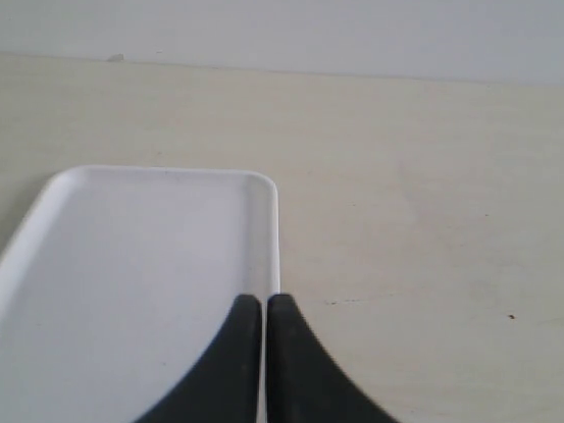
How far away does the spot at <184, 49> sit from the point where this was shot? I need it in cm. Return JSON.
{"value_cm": 67.5}
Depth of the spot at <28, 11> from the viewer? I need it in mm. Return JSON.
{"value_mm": 649}
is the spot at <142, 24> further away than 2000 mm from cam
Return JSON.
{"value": false}
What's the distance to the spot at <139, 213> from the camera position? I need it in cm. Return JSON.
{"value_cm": 42.9}
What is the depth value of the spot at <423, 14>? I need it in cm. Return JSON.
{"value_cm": 63.1}
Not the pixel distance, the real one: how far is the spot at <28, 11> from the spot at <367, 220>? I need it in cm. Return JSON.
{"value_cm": 53.2}
